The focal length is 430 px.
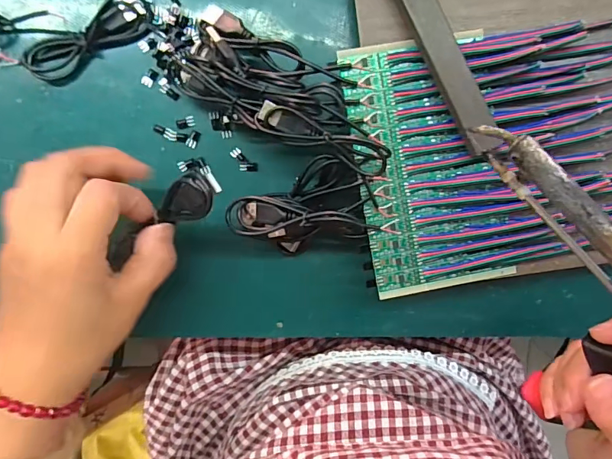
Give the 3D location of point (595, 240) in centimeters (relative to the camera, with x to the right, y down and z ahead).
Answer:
(12.6, 0.5, 17.3)

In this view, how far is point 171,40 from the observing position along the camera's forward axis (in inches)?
12.32

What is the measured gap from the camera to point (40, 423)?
10.11 inches

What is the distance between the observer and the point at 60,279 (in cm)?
23.4

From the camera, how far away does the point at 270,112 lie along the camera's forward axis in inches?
10.70

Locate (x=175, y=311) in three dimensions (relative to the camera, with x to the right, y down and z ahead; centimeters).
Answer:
(-9.0, 5.9, 32.0)

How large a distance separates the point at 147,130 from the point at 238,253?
4.14 inches

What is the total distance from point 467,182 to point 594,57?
12.0 cm

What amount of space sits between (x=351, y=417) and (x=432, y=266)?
130 mm

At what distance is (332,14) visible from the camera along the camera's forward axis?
1.013 feet

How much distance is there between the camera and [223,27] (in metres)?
0.30

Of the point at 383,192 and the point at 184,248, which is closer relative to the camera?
the point at 383,192

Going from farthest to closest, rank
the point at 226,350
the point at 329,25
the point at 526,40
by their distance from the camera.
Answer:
the point at 226,350 → the point at 329,25 → the point at 526,40

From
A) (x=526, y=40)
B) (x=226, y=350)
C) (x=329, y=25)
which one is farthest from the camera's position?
(x=226, y=350)

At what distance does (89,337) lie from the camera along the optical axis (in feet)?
0.82

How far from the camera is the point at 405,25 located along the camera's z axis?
0.28 meters

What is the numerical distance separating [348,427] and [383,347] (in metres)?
0.09

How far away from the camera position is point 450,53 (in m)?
0.26

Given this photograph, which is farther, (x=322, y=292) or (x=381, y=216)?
(x=322, y=292)

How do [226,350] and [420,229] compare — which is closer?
[420,229]

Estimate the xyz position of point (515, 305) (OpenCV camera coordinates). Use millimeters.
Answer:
(167, 61, 324)

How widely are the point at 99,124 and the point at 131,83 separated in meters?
0.04

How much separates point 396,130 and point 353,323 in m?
0.14
